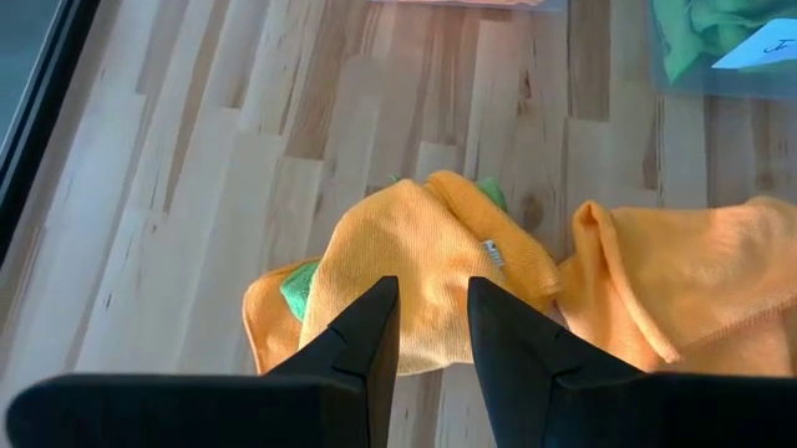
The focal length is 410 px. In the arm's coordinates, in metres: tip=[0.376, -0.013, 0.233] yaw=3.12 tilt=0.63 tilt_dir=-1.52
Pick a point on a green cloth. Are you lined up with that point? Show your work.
Green cloth: at (294, 288)
Where the gripper would land if lowered straight down: (431, 327)
Error right in the picture ≈ -0.110 m
Error up in the picture ≈ 0.033 m
Picture right, in the arm's axes = (cos(yaw), sin(yaw)) = (cos(3.12), sin(3.12)) = (-1.000, 0.022)
Picture up, in the arm's axes = (-sin(yaw), cos(yaw)) = (-0.022, -1.000)
Move = error right · picture right + error up · picture up = -0.110 · (-1.000, 0.022) + 0.033 · (-0.022, -1.000) = (0.109, -0.035) m
Goal = tip + move = (0.376, -0.013) + (0.109, -0.035) = (0.485, -0.048) m
Distance to move = √(0.109² + (-0.035)²) = 0.114 m
Lined up (within 0.02 m)? 0.114 ≥ 0.02, so no
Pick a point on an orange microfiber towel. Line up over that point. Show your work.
Orange microfiber towel: at (679, 279)
Where the gripper would land if lowered straight down: (431, 327)
Error right in the picture ≈ 0.201 m
Error up in the picture ≈ 0.038 m
Picture right, in the arm's axes = (cos(yaw), sin(yaw)) = (cos(3.12), sin(3.12)) = (-1.000, 0.022)
Picture up, in the arm's axes = (-sin(yaw), cos(yaw)) = (-0.022, -1.000)
Move = error right · picture right + error up · picture up = 0.201 · (-1.000, 0.022) + 0.038 · (-0.022, -1.000) = (-0.202, -0.034) m
Goal = tip + move = (0.376, -0.013) + (-0.202, -0.034) = (0.174, -0.047) m
Distance to move = √((-0.202)² + (-0.034)²) = 0.205 m
Already lined up (within 0.02 m)? 0.205 ≥ 0.02, so no
